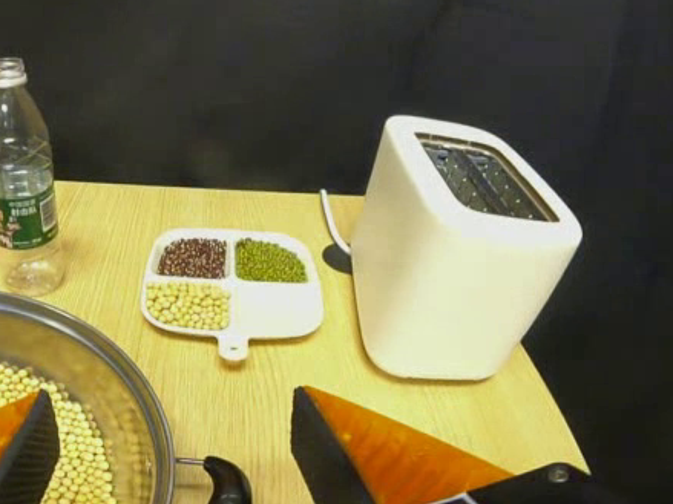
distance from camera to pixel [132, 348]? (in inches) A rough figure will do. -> 14
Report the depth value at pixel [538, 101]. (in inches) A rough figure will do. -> 28
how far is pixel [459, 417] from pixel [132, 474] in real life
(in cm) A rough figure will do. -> 25
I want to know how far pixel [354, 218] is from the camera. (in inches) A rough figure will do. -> 25
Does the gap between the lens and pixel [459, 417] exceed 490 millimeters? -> no
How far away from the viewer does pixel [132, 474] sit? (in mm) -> 238
